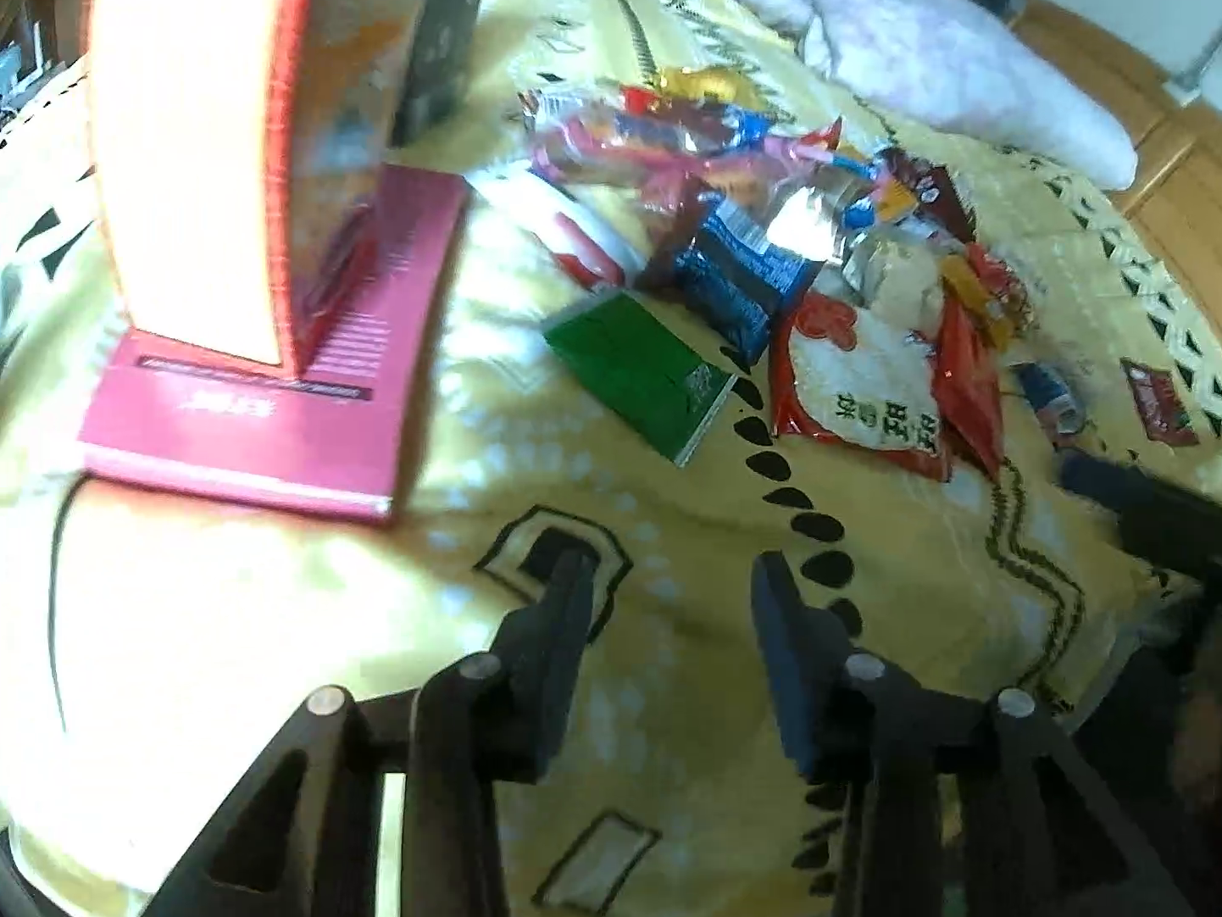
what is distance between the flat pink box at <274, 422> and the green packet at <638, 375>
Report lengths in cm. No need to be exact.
Best guess: 13 cm.
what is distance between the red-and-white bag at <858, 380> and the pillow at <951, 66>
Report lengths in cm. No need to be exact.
Best guess: 79 cm.
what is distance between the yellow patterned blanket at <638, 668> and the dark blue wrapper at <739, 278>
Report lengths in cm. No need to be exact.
Best guess: 16 cm.
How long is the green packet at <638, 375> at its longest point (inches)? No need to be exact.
It's about 3 in long.
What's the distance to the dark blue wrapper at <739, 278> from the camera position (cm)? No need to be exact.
Looks like 21 cm.
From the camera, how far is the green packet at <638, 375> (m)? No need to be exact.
The depth is 0.19 m.
